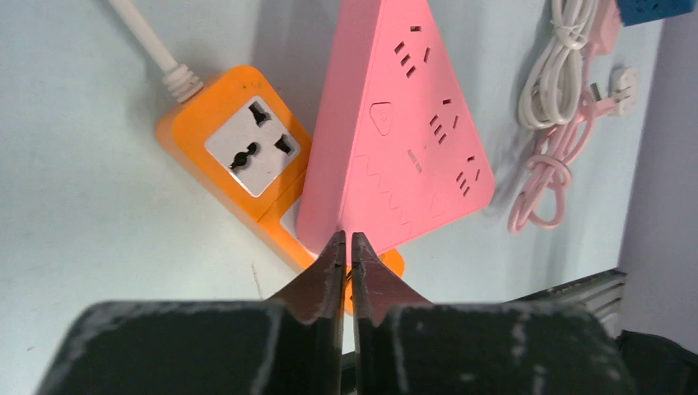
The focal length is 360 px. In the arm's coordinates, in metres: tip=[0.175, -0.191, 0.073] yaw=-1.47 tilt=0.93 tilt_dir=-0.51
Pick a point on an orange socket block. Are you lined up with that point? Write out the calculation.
Orange socket block: pixel (197, 118)
Where the gripper would land if lowered straight down: (276, 216)
Gap right in the image ≈ -0.048 m
Gap up in the image ≈ 0.052 m
Image right, in the arm's axes = (cos(yaw), sin(yaw)) = (cos(-1.47), sin(-1.47)) = (0.101, -0.995)
Image up, in the arm's axes = (-sin(yaw), cos(yaw)) = (0.995, 0.101)
Move = gap right * image right + gap up * image up = -0.048 * (0.101, -0.995) + 0.052 * (0.995, 0.101) = (0.047, 0.053) m
Target = tip + move = (0.175, -0.191) + (0.047, 0.053) = (0.222, -0.138) m
Length of the move = sqrt(0.047^2 + 0.053^2) = 0.071 m
Lined up (within 0.02 m)? 0.071 >= 0.02, so no
